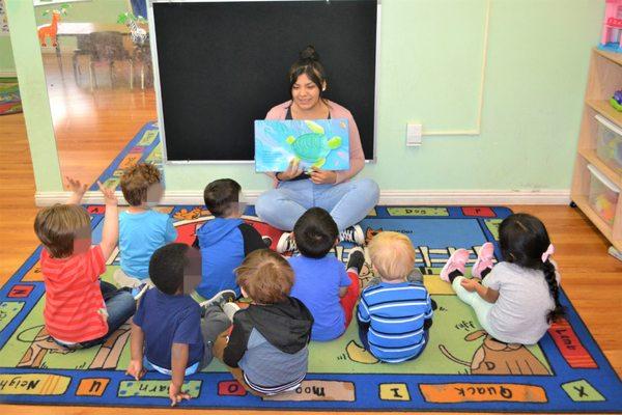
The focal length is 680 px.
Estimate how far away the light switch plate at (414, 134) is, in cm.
419.1
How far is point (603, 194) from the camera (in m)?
3.943
